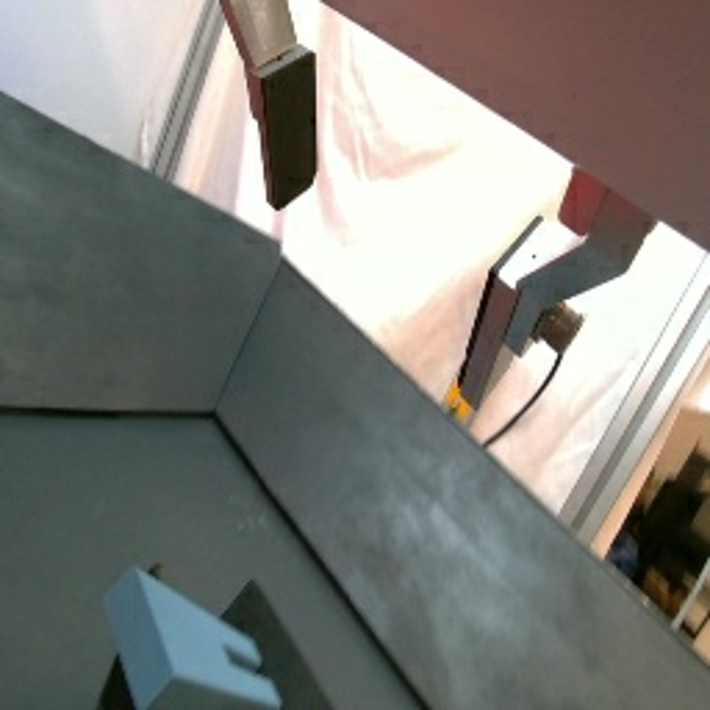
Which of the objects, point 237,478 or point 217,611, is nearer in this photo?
point 217,611

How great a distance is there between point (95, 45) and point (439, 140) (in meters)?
0.708

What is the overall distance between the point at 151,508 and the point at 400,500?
0.809ft

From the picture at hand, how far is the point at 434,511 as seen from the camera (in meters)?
0.461

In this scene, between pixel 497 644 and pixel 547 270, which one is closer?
pixel 547 270

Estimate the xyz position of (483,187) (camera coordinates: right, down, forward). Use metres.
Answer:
(0.196, -0.183, 0.617)

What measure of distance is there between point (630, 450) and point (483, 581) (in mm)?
206

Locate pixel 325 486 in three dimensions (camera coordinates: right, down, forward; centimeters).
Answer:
(-2.3, 10.6, 47.7)

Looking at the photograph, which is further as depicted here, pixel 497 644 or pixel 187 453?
pixel 187 453

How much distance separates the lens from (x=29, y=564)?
0.277 metres

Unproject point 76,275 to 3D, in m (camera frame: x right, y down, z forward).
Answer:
(-0.255, -0.058, 0.406)

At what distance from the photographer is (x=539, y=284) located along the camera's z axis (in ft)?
0.306

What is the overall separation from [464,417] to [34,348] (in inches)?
18.68

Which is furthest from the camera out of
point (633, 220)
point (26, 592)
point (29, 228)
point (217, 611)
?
point (29, 228)

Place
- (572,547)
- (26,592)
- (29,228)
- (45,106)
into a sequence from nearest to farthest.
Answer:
(26,592), (29,228), (572,547), (45,106)

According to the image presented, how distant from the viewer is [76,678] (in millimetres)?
245

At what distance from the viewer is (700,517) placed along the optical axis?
236.1 centimetres

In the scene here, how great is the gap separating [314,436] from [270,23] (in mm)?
404

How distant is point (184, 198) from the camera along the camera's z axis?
526 millimetres

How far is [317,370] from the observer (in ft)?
1.830

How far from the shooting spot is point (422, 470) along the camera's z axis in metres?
0.486

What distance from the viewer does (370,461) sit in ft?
1.614

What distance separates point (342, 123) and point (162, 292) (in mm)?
416
